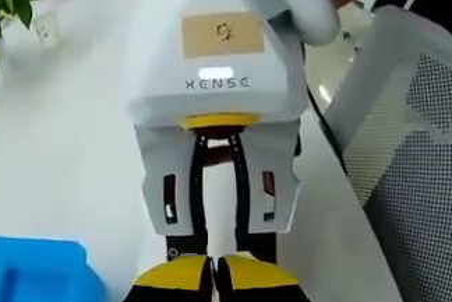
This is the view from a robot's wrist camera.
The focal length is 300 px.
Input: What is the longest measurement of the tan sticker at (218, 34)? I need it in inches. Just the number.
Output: 1.0
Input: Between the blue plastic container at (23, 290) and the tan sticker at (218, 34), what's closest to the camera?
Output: tan sticker
